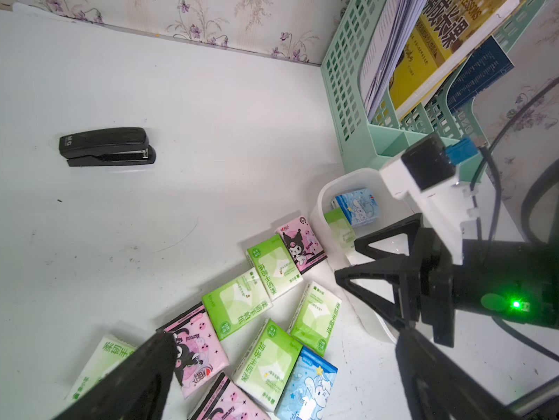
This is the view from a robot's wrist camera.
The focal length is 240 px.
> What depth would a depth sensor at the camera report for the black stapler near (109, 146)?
31.2 cm
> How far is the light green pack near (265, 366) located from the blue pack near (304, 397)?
5.7 cm
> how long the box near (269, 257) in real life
7.1 cm
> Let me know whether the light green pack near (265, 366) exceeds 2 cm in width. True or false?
true
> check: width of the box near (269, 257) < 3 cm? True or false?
false
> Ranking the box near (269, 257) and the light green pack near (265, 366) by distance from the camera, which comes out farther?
the box
